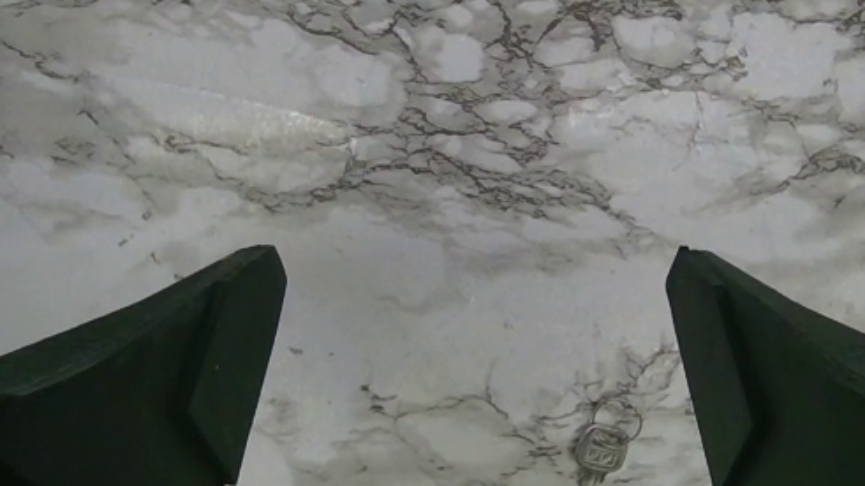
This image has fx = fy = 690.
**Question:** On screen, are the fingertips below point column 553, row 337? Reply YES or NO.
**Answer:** NO

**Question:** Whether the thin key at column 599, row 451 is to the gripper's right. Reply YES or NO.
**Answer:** YES

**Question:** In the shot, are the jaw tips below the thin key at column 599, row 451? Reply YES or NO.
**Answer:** NO

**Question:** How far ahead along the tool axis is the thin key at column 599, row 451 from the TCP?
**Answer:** about 2.4 centimetres

